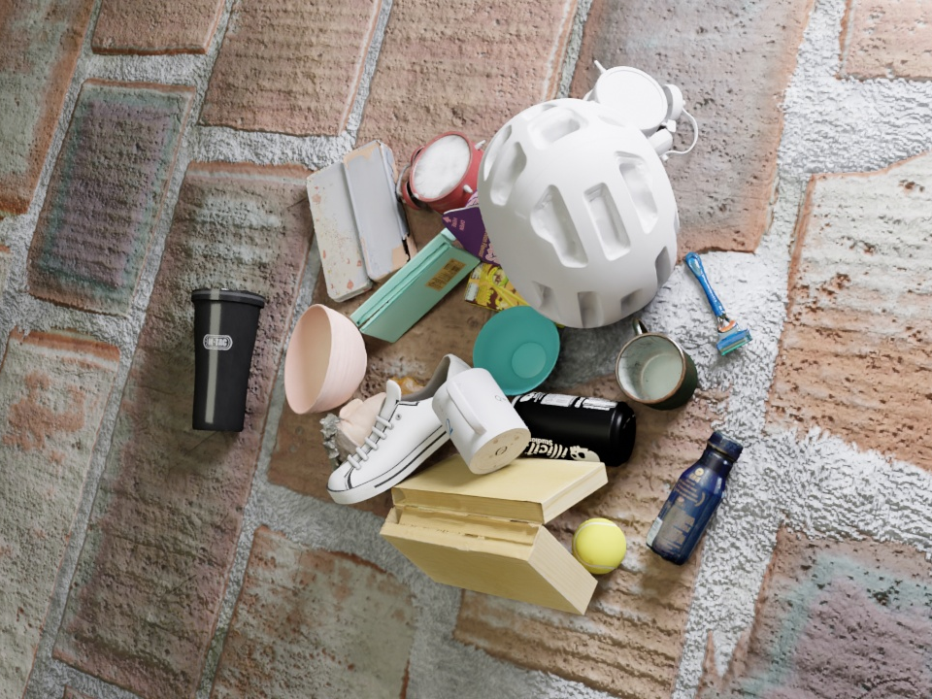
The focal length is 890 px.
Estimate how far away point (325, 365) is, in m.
1.194
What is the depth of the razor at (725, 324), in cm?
109.3
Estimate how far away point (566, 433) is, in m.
1.062
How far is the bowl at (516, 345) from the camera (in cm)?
116.2
